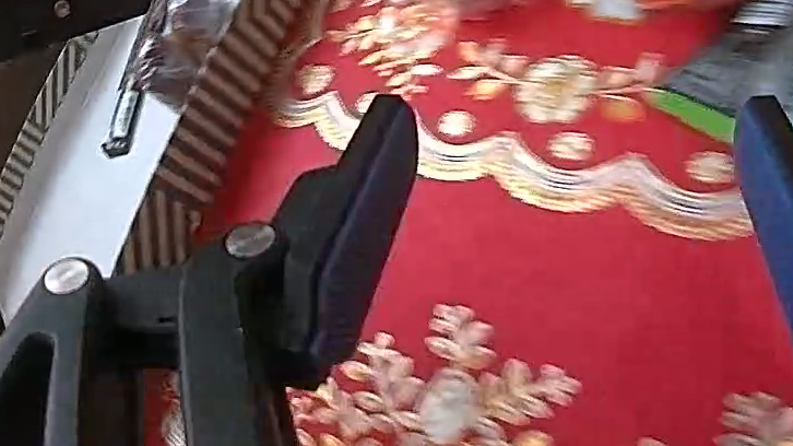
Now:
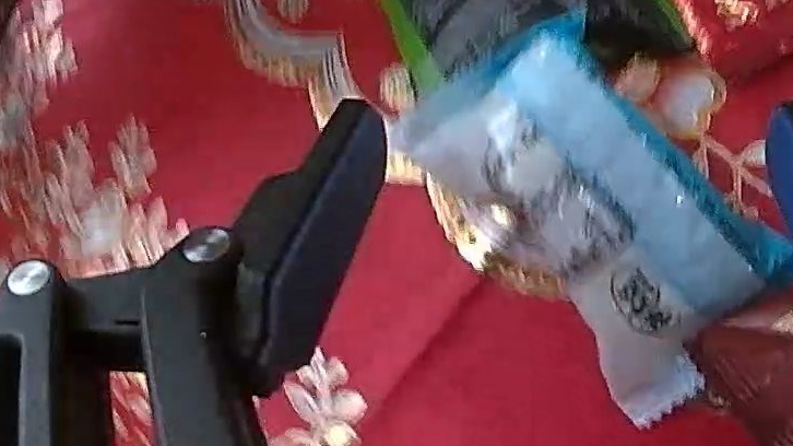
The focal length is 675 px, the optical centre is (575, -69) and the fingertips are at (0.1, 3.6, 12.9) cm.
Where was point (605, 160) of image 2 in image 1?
out of view
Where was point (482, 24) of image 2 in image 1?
[778, 80]
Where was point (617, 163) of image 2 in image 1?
out of view
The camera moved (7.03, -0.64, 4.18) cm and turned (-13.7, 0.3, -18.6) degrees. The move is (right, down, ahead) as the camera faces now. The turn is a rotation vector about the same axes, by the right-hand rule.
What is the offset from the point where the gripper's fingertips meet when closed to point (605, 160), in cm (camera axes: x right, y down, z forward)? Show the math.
Same point in image 1: out of view, so can't triangulate
Depth ≈ 11.8 cm
Right of the camera ≈ 0.6 cm
Down from the camera ≈ 4.2 cm
From the fingertips = (right, down, depth) - fingertips = (0.6, 4.2, 11.8) - (0.1, 3.6, 12.9) = (0.5, 0.6, -1.1) cm
Between the fingers? yes
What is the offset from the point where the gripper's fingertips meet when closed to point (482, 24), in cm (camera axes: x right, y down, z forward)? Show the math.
Same point in image 1: (778, 80)
Lens distortion: small
Without the rotation = (778, 80) rotated by (13.7, -0.3, 18.6) degrees = (737, -27)
Parallax in x = 737 - 482 = 255 px
Pixels from centre = 737 - 575 = 162 px
Depth = (focal length * move right - pixels from centre * move ahead) / parallax = (675 * 7.03 - 162 * 4.18) / 255 = (4745.25 - 677.16) / 255 = 4068.09 / 255 = 16.0 cm
Right of the camera = (x - centre x) * depth / focal length = (482 - 575) * 16.0 / 675 = -2.2 cm
Down from the camera = (y - centre y) * depth / focal length = (24 - (-69)) * 16.0 / 675 = 2.2 cm
From the fingertips = (right, down, depth) - fingertips = (-2.2, 2.2, 16.0) - (0.1, 3.6, 12.9) = (-2.3, -1.4, 3.1) cm
Between the fingers? no
